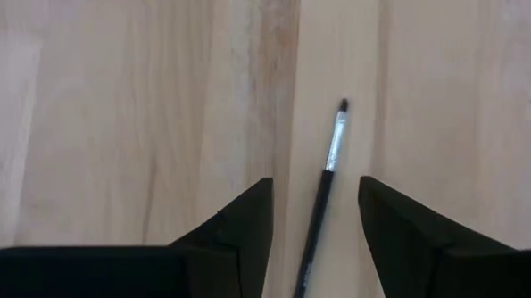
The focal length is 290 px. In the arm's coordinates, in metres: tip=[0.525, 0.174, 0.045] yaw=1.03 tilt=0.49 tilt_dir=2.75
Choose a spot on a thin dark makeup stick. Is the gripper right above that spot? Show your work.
Thin dark makeup stick: at (322, 196)
Spot straight below the gripper: (313, 185)
Gap right in the image ~ 0.004 m
Gap up in the image ~ -0.005 m
Image right, in the arm's axes = (cos(yaw), sin(yaw)) = (cos(1.03), sin(1.03)) = (0.515, 0.857)
Image up, in the arm's axes = (-sin(yaw), cos(yaw)) = (-0.857, 0.515)
Move = gap right * image right + gap up * image up = 0.004 * (0.515, 0.857) + (-0.005) * (-0.857, 0.515) = (0.006, 0.001) m
Target = tip + move = (0.525, 0.174) + (0.006, 0.001) = (0.531, 0.175) m
Length of the move = sqrt(0.006**2 + 0.001**2) = 0.006 m
Lined up (within 0.02 m)? 0.006 < 0.02, so yes
